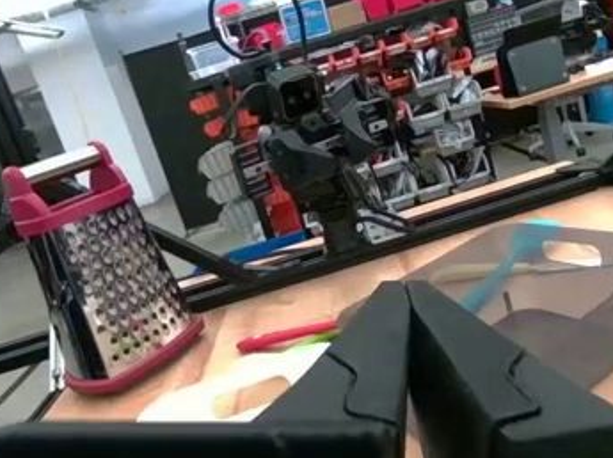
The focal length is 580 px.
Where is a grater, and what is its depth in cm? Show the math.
Position in the image: (123, 320)
Opposite edges: (69, 153), (142, 377)
Size in the image = √((142 - 69)² + (377 - 153)²) = 236 px
Actual size ≈ 25.5 cm
Distance from the camera = focal length × actual size / size in the image = 580 × 25.5 / 236 = 62.7 cm
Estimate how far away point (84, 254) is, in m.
0.605
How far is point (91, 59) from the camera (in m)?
5.214
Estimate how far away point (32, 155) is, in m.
0.725
